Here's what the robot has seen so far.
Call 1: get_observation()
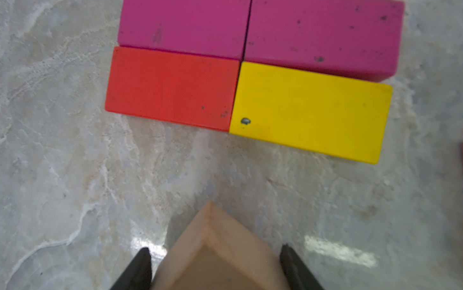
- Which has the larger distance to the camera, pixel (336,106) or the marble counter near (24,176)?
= marble counter near (24,176)
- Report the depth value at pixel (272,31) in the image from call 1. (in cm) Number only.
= 9.3
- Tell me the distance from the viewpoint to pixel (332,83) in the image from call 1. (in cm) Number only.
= 9.1
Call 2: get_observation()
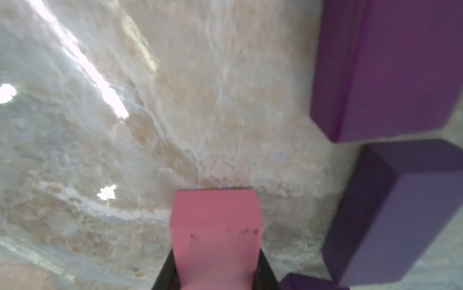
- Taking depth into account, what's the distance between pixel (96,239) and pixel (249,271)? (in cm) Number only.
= 6.3
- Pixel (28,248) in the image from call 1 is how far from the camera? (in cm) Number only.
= 11.6
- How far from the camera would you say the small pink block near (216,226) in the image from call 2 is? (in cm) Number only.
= 6.7
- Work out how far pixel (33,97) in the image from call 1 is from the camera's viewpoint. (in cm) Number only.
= 11.7
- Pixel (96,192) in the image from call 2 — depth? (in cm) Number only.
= 7.4
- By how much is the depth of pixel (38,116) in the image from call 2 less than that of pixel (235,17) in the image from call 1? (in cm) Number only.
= 3.7
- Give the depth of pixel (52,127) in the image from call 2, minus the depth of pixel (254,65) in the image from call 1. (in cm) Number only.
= -3.5
